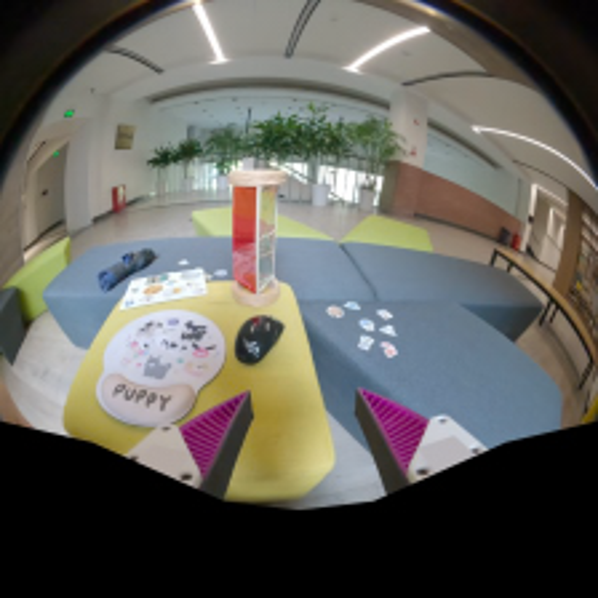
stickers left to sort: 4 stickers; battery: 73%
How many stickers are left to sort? There are 4 stickers left to sort.
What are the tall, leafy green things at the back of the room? Potted plants
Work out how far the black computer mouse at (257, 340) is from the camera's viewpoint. 33.6 cm.
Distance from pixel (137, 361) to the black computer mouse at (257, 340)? 20.2 cm.
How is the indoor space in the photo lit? It is brightly lit, with strip lights on the ceiling and daylight coming in at the back.
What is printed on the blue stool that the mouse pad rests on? The stool under the mouse pad is yellow, not blue, and no print is visible on it.
